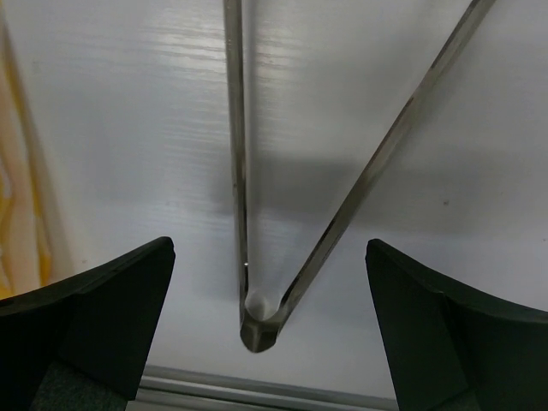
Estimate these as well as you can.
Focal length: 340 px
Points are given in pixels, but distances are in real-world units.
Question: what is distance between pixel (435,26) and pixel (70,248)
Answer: Around 22.0 cm.

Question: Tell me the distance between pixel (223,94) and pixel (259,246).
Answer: The distance is about 8.0 cm.

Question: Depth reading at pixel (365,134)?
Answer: It's 15.6 cm away.

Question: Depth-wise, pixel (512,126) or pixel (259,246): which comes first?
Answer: Pretty sure it's pixel (512,126).

